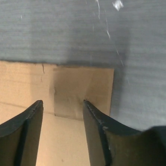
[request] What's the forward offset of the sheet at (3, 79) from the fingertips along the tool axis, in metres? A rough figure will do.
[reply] 0.05
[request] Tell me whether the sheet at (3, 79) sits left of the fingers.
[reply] Yes.
